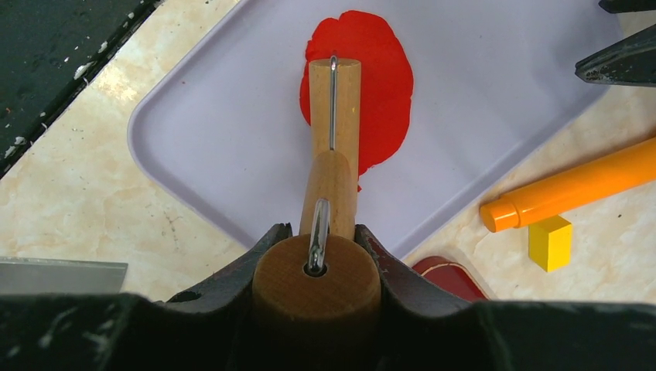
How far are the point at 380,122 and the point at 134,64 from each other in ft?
0.517

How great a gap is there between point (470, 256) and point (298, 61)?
241 mm

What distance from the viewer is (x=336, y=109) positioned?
0.190 metres

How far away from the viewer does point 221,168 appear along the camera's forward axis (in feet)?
0.747

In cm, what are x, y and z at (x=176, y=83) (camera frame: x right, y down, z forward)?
(-9.1, -6.3, 20.0)

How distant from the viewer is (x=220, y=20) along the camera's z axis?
18.8cm

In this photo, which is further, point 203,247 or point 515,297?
point 515,297

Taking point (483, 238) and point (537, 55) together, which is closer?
point (537, 55)

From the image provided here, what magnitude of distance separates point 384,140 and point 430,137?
0.127ft

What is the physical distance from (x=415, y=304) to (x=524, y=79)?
246 mm

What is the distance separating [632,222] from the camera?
0.355 metres

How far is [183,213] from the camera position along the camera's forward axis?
0.782ft

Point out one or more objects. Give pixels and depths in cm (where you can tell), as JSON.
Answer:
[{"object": "dough", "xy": [363, 86]}, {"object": "wooden roller", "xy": [334, 116], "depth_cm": 19.0}, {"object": "lilac board", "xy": [233, 148], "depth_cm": 22.4}]

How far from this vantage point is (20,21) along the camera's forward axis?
17.2 centimetres

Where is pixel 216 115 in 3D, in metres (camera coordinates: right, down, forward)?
(-0.072, -0.046, 0.213)

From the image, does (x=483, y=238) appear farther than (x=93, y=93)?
Yes

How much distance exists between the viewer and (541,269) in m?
0.354

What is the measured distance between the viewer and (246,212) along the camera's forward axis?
0.805 feet
